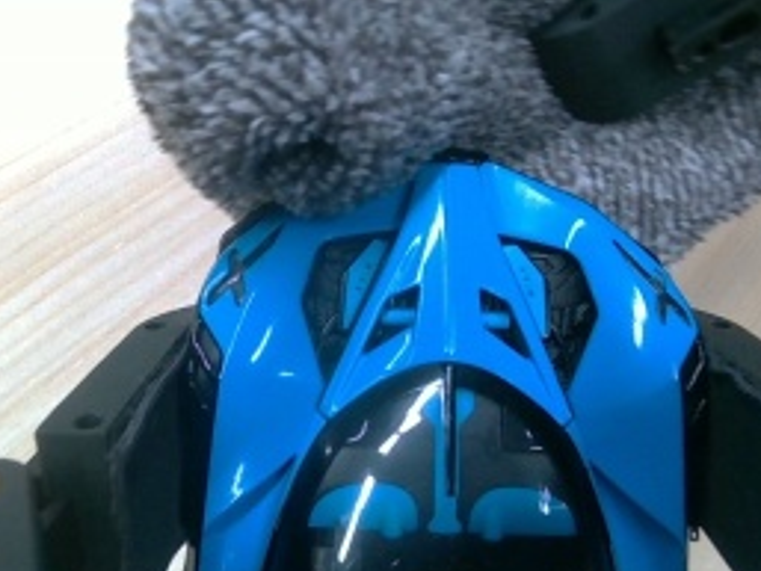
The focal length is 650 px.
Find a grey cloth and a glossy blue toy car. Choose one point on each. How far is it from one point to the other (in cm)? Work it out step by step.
Grey cloth: pixel (330, 60), depth ≈ 8.0 cm
Glossy blue toy car: pixel (448, 356), depth ≈ 7.1 cm
Difference in the image plane ≈ 3.9 cm
Depth difference = 8.0 - 7.1 = 0.9 cm
Total distance = sqrt(difference in the image plane^2 + depth difference^2) = sqrt(3.9^2 + 0.9^2) = 4.0 cm
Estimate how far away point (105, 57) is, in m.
0.218
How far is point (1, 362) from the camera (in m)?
0.173
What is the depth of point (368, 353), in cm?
7.2
